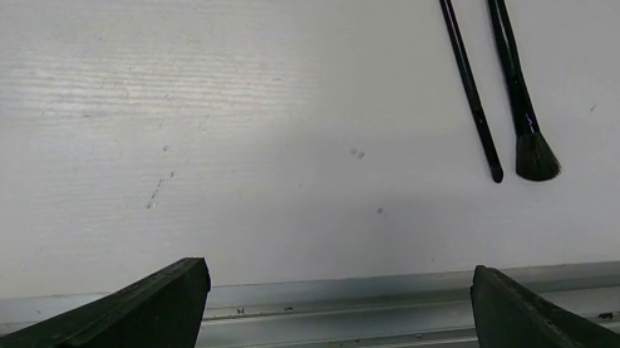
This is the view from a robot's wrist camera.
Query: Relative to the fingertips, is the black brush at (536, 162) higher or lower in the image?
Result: higher
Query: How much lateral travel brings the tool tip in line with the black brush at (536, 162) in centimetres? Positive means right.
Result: +12.4
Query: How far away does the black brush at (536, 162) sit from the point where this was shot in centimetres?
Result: 32.6
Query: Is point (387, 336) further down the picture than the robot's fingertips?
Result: yes
